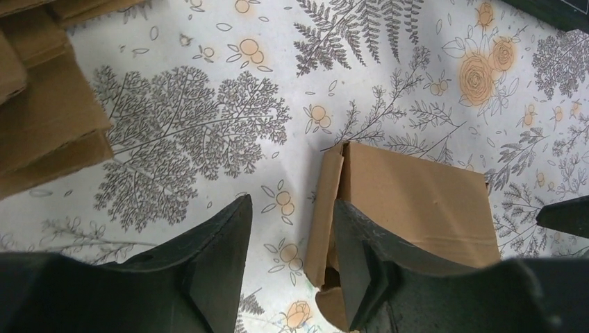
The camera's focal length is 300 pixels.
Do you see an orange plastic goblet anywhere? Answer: nope
How far into the scene is the paper box @ (410, 201), counting from the camera? Answer: 7.4 in from the camera.
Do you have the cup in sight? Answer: nope
From this vantage point, how far off is the spot at (360, 302)? Answer: About 3.5 in.
